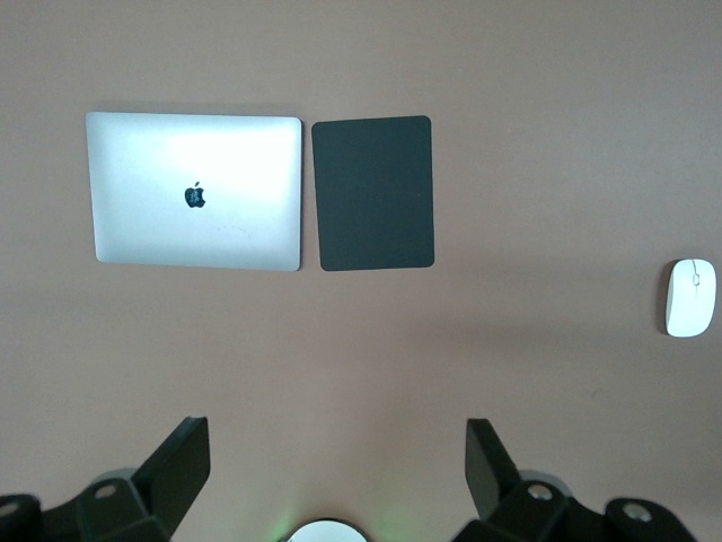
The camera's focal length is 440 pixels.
### For the silver laptop to have a smaller x coordinate than the mouse, which way must the x-axis increase across the image: left or right? Format: JSON
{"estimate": "right"}

### Scanning sideways across the image, starting from which edge, right or left, would the mouse turn up later? Format: JSON
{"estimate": "left"}

### Scanning this photo from top to bottom, which of the mouse or the silver laptop do you reach last? Format: JSON
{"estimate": "the mouse"}

